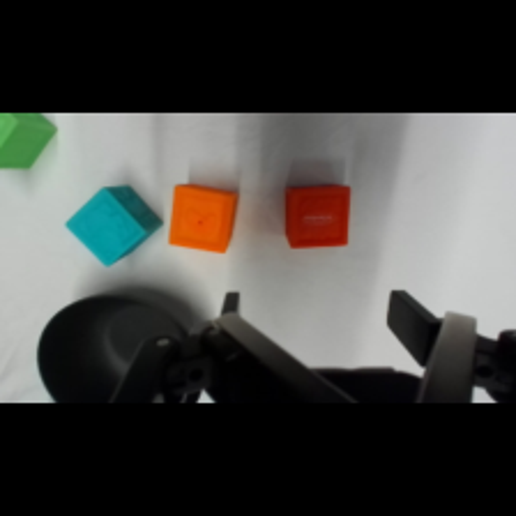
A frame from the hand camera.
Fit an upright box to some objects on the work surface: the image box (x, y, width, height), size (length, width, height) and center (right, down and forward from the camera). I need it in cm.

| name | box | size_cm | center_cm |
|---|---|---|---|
| teal cube | [67, 187, 94, 80] | [6.0, 5.9, 4.9] | [-13.8, -3.4, 28.6] |

